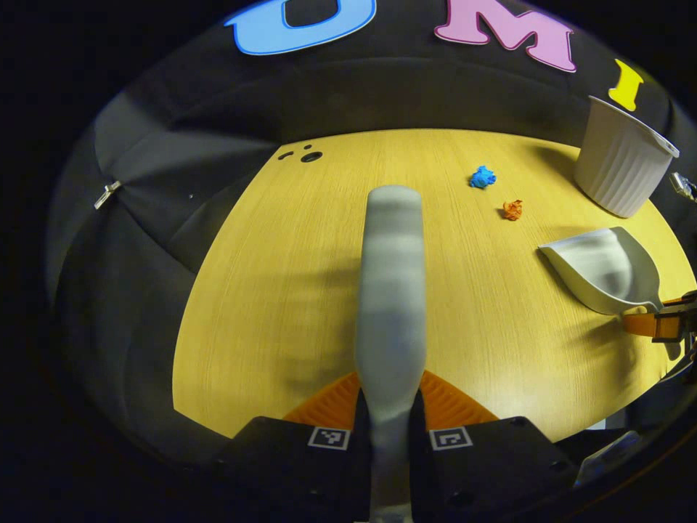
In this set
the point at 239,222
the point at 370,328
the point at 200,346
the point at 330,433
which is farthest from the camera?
the point at 239,222

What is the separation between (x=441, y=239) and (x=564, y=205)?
0.276 meters

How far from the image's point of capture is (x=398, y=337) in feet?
0.343

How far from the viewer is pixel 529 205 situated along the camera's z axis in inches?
11.65

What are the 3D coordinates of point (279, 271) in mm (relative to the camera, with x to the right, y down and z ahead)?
(-101, 16, 327)

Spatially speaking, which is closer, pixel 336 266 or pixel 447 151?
pixel 336 266

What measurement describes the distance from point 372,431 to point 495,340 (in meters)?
0.186

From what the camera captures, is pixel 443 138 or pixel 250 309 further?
pixel 443 138

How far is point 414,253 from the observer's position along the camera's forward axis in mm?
124

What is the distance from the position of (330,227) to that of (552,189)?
1.436 feet

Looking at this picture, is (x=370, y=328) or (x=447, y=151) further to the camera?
(x=447, y=151)

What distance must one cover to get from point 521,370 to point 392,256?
21.0 cm

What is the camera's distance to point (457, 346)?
0.209 metres

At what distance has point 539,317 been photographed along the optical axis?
19.5cm

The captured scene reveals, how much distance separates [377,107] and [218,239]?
50.0 centimetres

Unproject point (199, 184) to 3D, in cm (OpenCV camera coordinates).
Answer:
(-50.8, -28.4, 62.0)

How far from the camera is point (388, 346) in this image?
0.104 metres

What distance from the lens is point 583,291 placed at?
0.166 metres

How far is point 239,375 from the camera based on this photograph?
0.794 ft

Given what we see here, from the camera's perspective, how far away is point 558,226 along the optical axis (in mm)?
256

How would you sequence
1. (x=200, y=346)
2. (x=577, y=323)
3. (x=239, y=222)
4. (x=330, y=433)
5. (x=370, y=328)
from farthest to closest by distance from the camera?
1. (x=239, y=222)
2. (x=200, y=346)
3. (x=577, y=323)
4. (x=370, y=328)
5. (x=330, y=433)

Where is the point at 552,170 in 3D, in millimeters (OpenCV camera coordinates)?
(453, -249, 339)

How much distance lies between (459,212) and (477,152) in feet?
0.816
